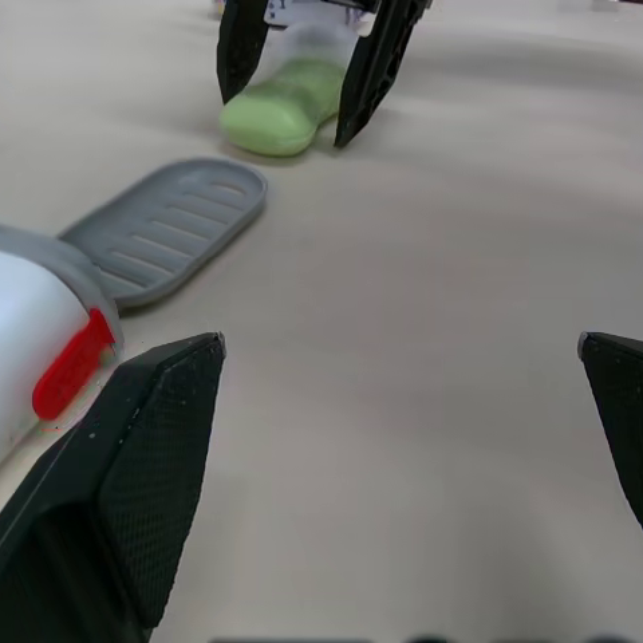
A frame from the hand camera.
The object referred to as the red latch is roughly 1.2 inches long.
